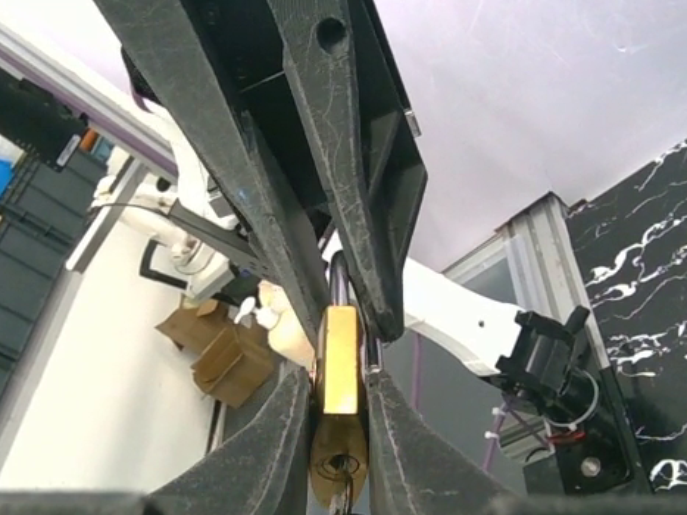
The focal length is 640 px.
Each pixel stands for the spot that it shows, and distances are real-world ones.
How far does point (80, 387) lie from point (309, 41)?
8.327 ft

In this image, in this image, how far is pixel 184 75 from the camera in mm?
174

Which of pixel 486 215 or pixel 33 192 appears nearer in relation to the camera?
pixel 486 215

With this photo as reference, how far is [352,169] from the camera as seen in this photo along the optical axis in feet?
0.549

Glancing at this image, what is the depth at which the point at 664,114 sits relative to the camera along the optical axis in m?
0.778

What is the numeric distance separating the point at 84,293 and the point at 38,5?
2.156 metres

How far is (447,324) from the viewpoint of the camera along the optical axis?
0.567 metres

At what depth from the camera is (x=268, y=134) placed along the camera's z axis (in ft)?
0.666

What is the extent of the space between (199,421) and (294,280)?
2771 mm

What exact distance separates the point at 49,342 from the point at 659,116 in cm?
229.8

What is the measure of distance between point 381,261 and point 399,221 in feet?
0.108

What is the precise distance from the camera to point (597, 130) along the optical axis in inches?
31.55

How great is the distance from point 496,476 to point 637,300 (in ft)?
0.807

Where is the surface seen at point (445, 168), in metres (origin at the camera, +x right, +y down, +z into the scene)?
(0.135, -0.117, 0.854)

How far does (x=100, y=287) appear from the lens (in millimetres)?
2757

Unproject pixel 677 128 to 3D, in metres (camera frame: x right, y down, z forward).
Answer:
(0.400, -0.153, 0.766)

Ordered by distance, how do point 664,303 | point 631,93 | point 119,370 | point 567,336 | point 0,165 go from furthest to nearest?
point 0,165
point 119,370
point 631,93
point 664,303
point 567,336

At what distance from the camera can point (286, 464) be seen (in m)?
0.087

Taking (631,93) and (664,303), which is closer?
(664,303)

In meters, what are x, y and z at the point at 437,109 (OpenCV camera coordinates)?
(0.116, -0.181, 0.795)

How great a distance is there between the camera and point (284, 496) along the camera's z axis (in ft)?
0.251

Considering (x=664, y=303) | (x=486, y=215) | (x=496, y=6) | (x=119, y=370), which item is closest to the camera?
(x=664, y=303)

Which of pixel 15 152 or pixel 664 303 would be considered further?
pixel 15 152
